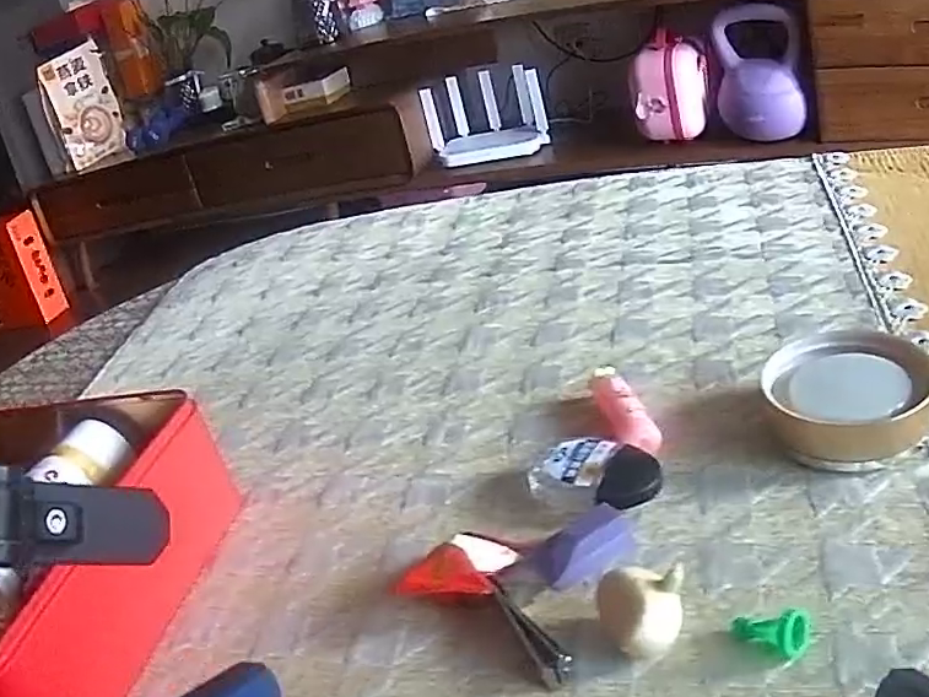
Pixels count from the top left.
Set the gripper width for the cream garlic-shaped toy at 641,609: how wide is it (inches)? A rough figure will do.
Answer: 1 inch
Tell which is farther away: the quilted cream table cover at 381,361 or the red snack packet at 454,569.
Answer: the quilted cream table cover
